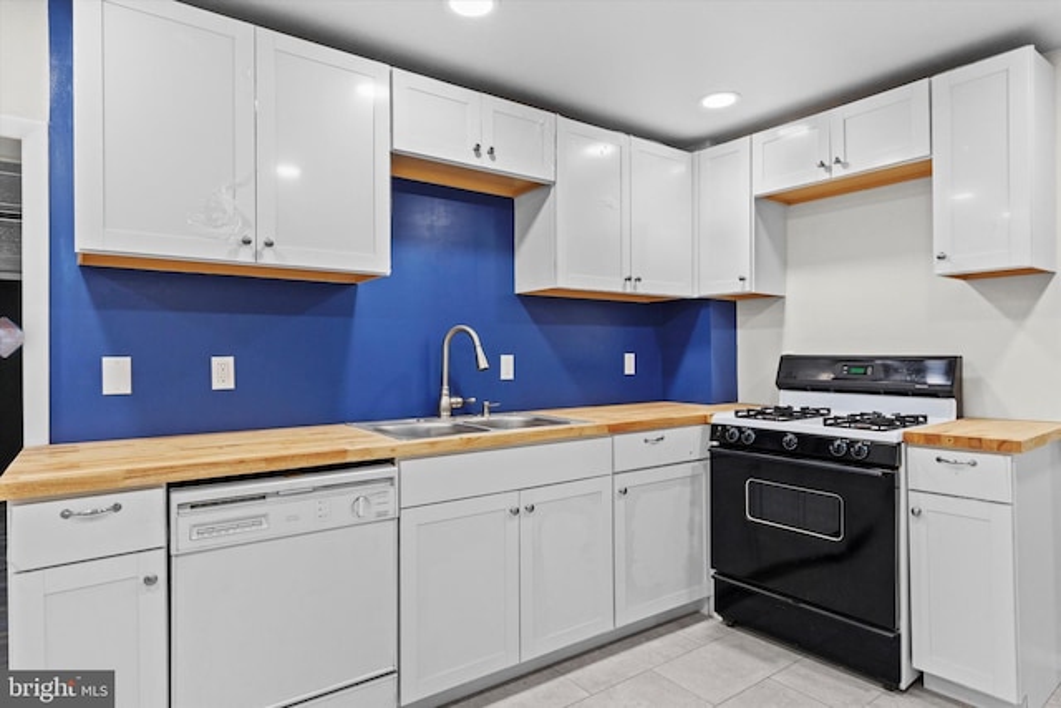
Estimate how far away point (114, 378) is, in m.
2.127
